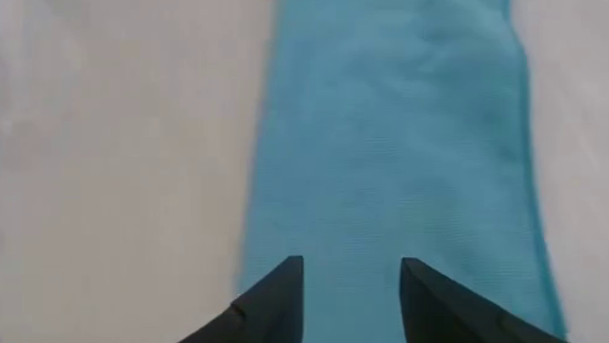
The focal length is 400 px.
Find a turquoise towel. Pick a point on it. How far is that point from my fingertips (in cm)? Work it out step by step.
Where the fingertips would meet: at (355, 271), depth ≈ 10.9 cm
Turquoise towel: at (393, 169), depth ≈ 21.2 cm
Ahead = object depth - fingertip depth = 21.2 - 10.9 = 10.3 cm
Right of the fingertips ≈ 3.0 cm
Down from the fingertips ≈ -3.7 cm
Distance = sqrt(ahead^2 + right^2 + down^2) = sqrt(10.3^2 + 3.0^2 + (-3.7)^2) = 11.3 cm
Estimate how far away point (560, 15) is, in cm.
23.1
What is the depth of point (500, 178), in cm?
20.4
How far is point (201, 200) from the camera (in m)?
0.219
